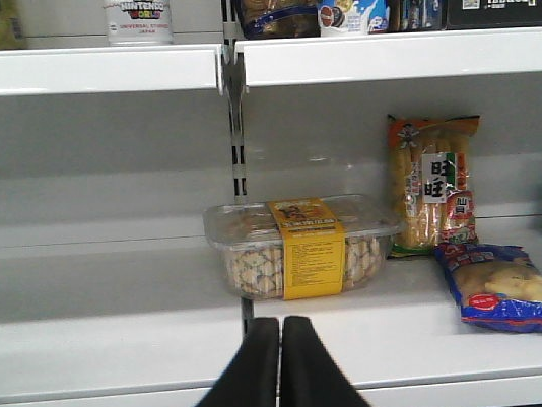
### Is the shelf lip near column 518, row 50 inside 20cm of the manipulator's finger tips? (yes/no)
no

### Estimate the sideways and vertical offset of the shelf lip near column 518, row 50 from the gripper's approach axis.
right: 17.0cm, up: 6.3cm

